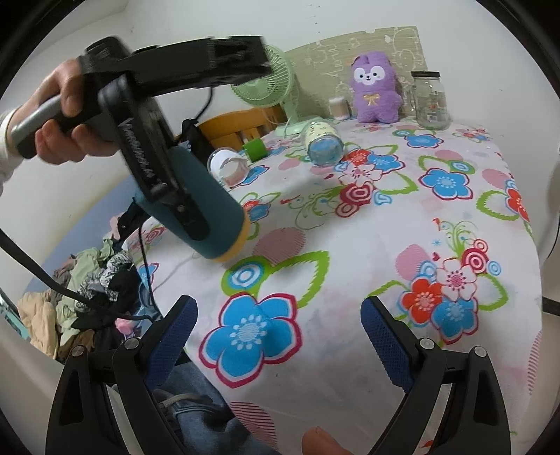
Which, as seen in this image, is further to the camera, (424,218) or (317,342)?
(424,218)

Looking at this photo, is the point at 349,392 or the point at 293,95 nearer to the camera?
the point at 349,392

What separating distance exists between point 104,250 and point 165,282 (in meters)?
1.221

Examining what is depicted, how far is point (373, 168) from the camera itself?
0.296m

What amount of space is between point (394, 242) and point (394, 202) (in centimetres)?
6.6

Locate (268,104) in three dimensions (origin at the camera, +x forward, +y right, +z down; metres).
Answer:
(0.555, -0.030, -0.401)

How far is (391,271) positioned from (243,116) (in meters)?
0.918

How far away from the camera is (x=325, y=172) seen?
33.4 centimetres

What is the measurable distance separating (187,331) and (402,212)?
224 mm

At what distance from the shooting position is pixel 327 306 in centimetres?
16.0

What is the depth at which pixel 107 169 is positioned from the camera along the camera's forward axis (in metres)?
1.034

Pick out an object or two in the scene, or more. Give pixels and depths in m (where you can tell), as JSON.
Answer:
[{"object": "clear plastic cup", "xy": [228, 166]}, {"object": "purple plush toy", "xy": [374, 91], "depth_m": 0.417}, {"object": "green tape roll", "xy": [255, 149], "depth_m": 0.485}]

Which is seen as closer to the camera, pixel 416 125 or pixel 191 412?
pixel 191 412

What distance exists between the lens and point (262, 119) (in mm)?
793

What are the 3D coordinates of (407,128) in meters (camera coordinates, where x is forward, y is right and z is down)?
(0.391, 0.303, -0.259)

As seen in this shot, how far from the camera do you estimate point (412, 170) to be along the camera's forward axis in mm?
259

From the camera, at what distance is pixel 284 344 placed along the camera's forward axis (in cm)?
14.7

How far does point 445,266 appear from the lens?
140mm
